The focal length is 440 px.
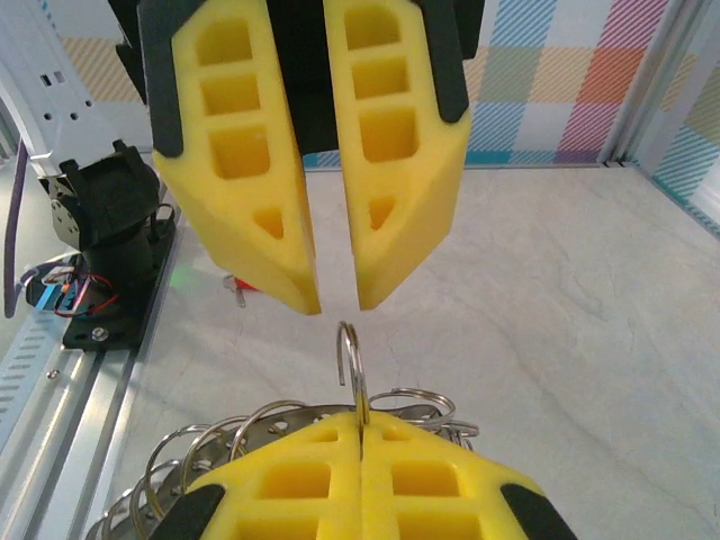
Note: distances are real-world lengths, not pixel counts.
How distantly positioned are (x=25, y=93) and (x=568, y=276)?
21.86 inches

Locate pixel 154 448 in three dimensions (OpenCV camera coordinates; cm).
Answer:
(-15.7, 13.9, 34.5)

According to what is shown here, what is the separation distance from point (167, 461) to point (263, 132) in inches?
12.48

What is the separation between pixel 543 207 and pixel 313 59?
0.58 metres

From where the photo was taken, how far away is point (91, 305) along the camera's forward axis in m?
0.44

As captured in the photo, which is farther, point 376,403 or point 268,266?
point 376,403

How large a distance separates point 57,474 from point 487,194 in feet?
1.95

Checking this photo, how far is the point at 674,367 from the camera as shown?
0.43m

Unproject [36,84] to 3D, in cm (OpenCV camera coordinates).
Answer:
(-24.4, -14.3, 33.6)

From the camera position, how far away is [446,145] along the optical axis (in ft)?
0.27

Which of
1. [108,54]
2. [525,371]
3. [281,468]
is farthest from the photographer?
[108,54]

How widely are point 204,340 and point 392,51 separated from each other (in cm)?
39.0

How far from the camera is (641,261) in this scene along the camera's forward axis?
0.55 m

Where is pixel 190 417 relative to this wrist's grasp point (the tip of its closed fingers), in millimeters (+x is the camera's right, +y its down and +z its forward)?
(-138, 87, 274)

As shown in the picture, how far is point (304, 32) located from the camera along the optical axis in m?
0.11

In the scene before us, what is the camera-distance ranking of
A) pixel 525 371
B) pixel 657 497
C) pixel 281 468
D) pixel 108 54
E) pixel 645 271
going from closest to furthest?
pixel 281 468
pixel 657 497
pixel 525 371
pixel 645 271
pixel 108 54

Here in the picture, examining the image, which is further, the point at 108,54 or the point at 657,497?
the point at 108,54

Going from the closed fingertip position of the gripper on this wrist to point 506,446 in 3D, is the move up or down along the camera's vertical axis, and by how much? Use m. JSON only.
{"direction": "down", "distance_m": 0.108}

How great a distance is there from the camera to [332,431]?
0.270ft

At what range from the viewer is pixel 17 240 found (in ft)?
1.74

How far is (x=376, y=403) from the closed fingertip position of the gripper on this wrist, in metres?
0.30

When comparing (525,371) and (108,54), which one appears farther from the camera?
(108,54)

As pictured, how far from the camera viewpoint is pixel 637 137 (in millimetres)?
771

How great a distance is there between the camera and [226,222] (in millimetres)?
80

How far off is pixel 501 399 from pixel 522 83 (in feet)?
1.79

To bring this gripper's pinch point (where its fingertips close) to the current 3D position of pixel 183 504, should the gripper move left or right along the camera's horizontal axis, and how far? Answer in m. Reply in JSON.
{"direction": "left", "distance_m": 0.025}

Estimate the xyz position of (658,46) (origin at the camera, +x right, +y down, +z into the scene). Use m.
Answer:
(0.477, -0.353, 0.688)
